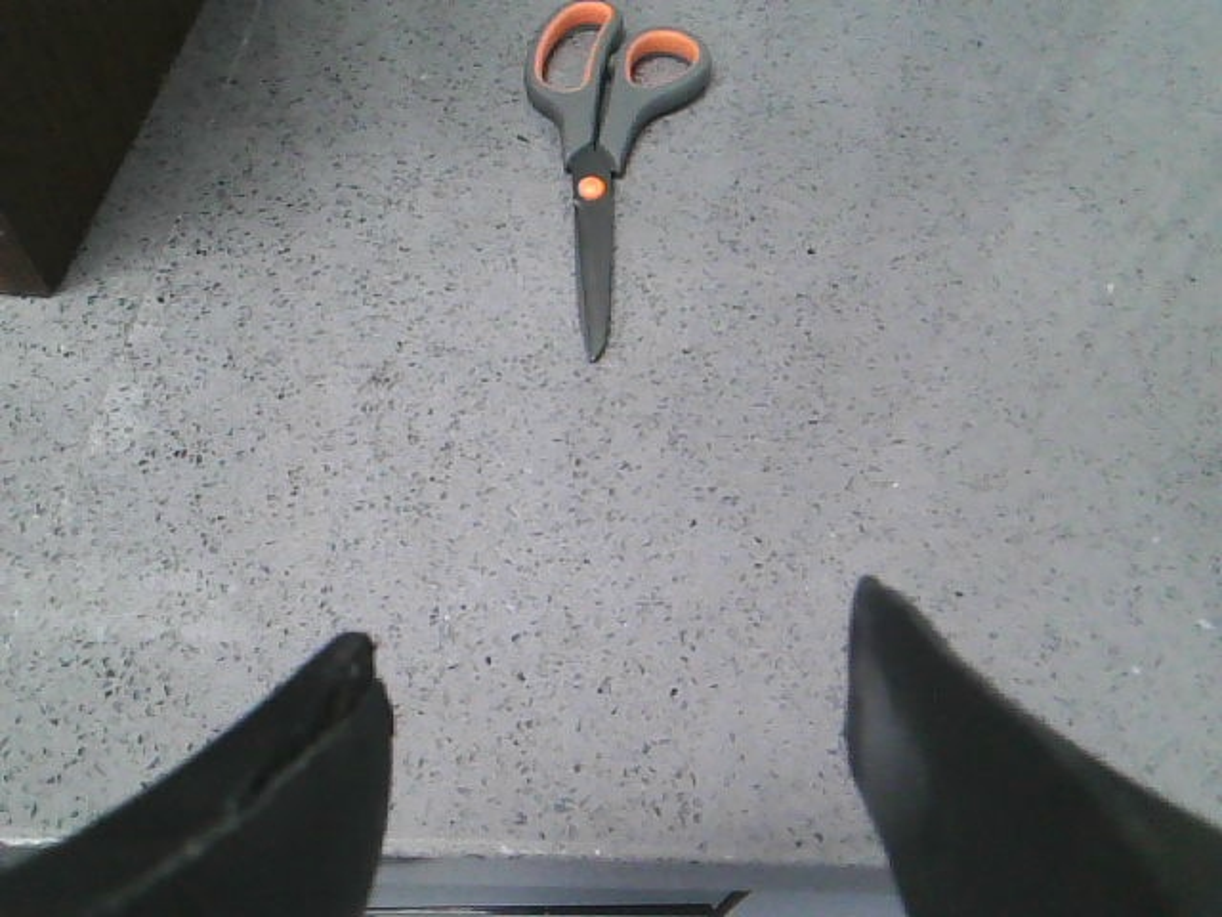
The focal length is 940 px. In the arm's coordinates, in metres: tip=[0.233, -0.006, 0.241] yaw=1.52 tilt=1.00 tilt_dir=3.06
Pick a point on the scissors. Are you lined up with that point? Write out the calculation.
Scissors: pixel (600, 128)
Spot straight below the gripper: (602, 911)
Gap right in the image ≈ 0.000 m
Gap up in the image ≈ 0.286 m
Image right, in the arm's axes = (cos(yaw), sin(yaw)) = (cos(1.52), sin(1.52)) = (0.051, 0.999)
Image up, in the arm's axes = (-sin(yaw), cos(yaw)) = (-0.999, 0.051)
Move = gap right × image right + gap up × image up = 0.000 × (0.051, 0.999) + 0.286 × (-0.999, 0.051) = (-0.286, 0.015) m
New position = tip + move = (0.233, -0.006) + (-0.286, 0.015) = (-0.053, 0.009) m
Length of the move = √((-0.286)² + 0.015²) = 0.286 m
Lined up (within 0.02 m)? 0.286 ≥ 0.02, so no
